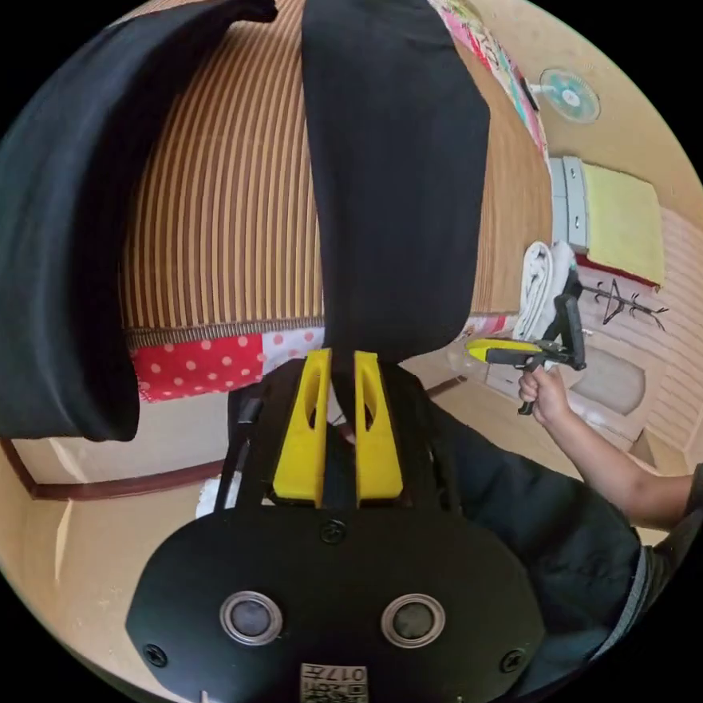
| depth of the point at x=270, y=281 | 19.0 cm |
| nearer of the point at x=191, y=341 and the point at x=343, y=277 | the point at x=191, y=341 |
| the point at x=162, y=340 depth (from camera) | 15.2 cm |
